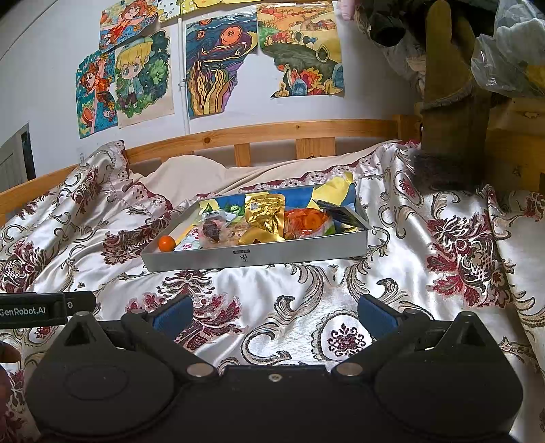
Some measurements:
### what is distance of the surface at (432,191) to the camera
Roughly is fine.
38 centimetres

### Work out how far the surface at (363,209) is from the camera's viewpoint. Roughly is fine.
36 centimetres

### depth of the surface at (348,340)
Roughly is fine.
21 centimetres

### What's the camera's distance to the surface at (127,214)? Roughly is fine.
53 centimetres

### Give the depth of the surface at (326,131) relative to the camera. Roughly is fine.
70 centimetres

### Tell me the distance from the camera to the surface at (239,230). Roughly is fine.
39 centimetres

